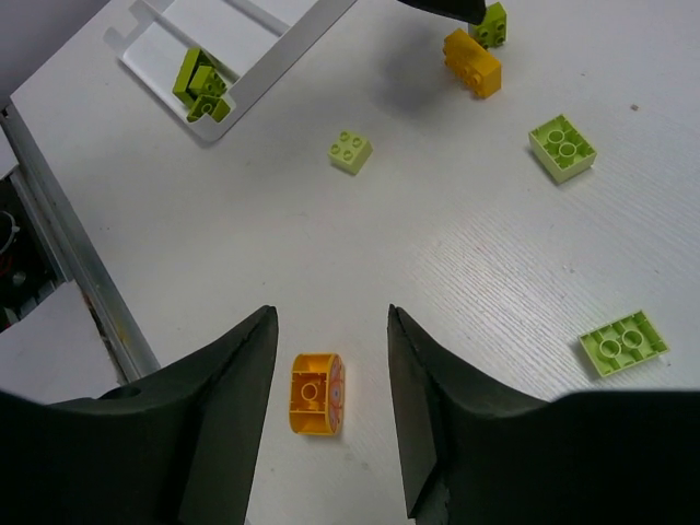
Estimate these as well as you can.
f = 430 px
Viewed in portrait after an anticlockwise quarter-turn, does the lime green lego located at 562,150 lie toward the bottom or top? top
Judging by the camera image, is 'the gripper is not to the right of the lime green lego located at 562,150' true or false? true
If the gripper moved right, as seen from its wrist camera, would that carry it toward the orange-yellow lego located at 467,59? yes
